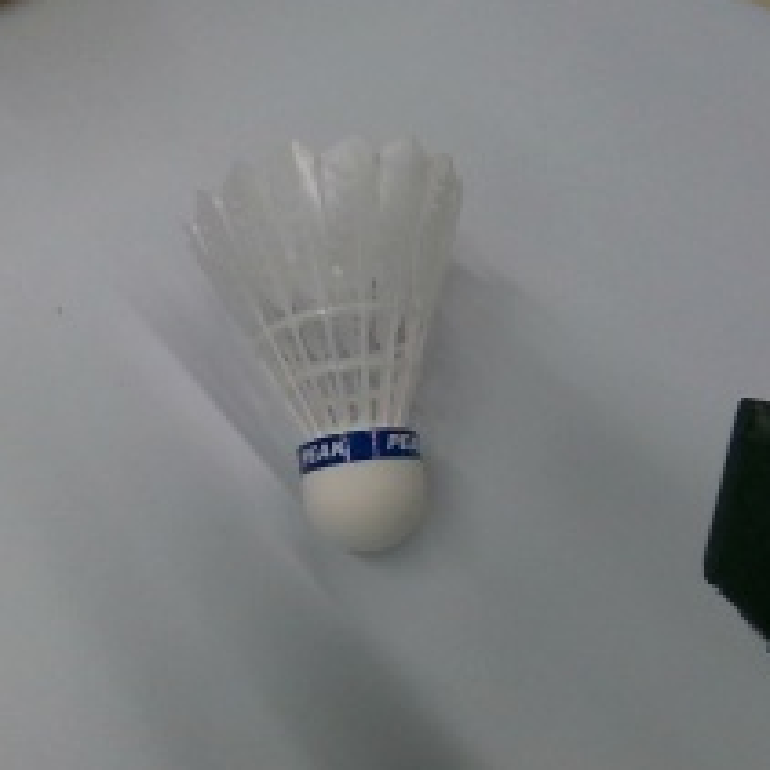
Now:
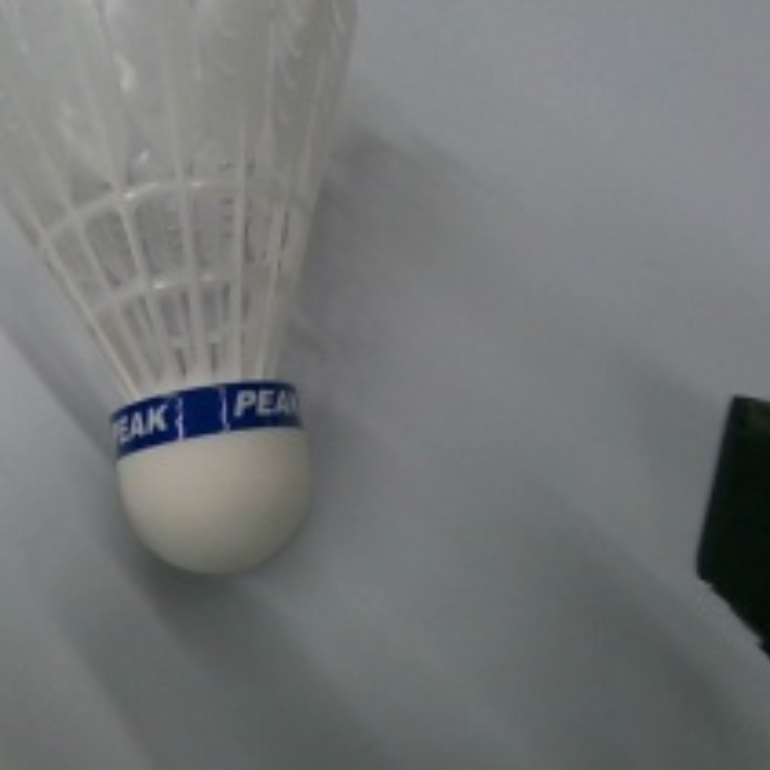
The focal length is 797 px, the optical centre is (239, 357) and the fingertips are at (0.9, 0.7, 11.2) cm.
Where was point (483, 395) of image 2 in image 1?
[539, 448]
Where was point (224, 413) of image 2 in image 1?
[375, 447]
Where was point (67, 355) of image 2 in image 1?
[248, 407]
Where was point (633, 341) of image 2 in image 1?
[652, 411]
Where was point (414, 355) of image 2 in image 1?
[490, 420]
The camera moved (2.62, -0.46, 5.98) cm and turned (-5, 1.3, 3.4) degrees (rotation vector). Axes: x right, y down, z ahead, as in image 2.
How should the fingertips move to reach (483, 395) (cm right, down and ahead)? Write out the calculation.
Same point in image 1: (539, 448)
Lens distortion: small
With the camera's turn undone = (539, 448) rotated by (5, -1.3, -3.4) degrees = (520, 361)
Parallax in x = 520 − 483 = 37 px
Pixels from centre = 520 − 239 = 281 px
Depth = (focal length × move right − pixels from centre × move ahead) / parallax = (797 × 2.62 − 281 × 5.98) / 37 = (2088.14 − 1680.38) / 37 = 407.76 / 37 = 11.0 cm
Right of the camera = (x − centre x) × depth / focal length = (483 − 239) × 11.0 / 797 = 3.4 cm
Down from the camera = (y − centre y) × depth / focal length = (395 − 357) × 11.0 / 797 = 0.5 cm
Offset = (right, down, depth) − fingertips = (3.4, 0.5, 11.0) − (0.9, 0.7, 11.2) = (2.5, -0.2, -0.2) cm
Between the fingers? maybe
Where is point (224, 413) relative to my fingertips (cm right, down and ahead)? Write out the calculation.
Same point in image 1: (375, 447)
Lens distortion: small
With the camera's turn undone = (375, 447) rotated by (5, -1.3, -3.4) degrees = (359, 369)
Parallax in x = 359 − 224 = 135 px
Pixels from centre = 359 − 239 = 120 px
Depth = (focal length × move right − pixels from centre × move ahead) / parallax = (797 × 2.62 − 120 × 5.98) / 135 = (2088.14 − 717.6) / 135 = 1370.54 / 135 = 10.2 cm
Right of the camera = (x − centre x) × depth / focal length = (224 − 239) × 10.2 / 797 = -0.2 cm
Down from the camera = (y − centre y) × depth / focal length = (413 − 357) × 10.2 / 797 = 0.7 cm
Offset = (right, down, depth) − fingertips = (-0.2, 0.7, 10.2) − (0.9, 0.7, 11.2) = (-1.1, 0.0, -1.0) cm
Between the fingers? yes
